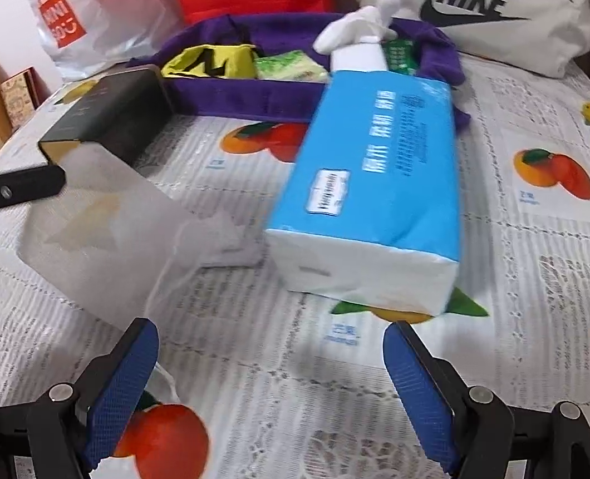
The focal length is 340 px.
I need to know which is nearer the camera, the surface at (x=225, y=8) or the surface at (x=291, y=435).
The surface at (x=291, y=435)
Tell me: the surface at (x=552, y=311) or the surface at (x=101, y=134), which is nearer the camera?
The surface at (x=552, y=311)
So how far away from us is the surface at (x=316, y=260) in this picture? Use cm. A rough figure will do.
~16 centimeters
